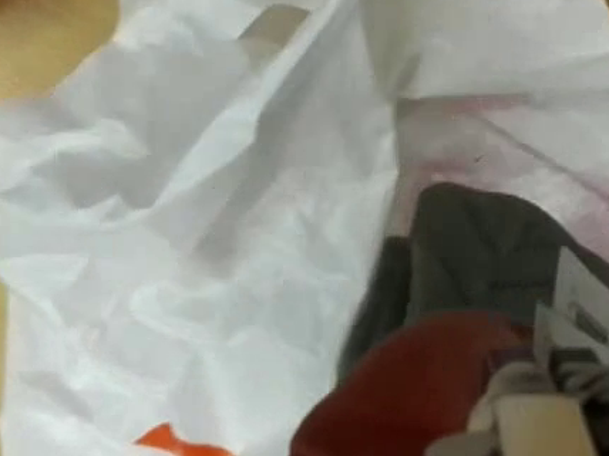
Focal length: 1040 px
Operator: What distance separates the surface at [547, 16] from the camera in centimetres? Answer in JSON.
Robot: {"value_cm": 35.0}
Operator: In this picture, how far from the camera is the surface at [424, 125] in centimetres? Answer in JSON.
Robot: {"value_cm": 38.4}
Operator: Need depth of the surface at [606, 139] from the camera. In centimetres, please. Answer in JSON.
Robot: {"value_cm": 37.0}
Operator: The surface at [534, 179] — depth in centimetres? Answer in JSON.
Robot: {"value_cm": 38.0}
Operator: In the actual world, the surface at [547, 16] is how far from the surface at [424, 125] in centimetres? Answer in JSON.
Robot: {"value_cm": 6.0}
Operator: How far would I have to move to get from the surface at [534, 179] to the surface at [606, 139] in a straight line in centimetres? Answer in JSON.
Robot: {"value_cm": 2.9}
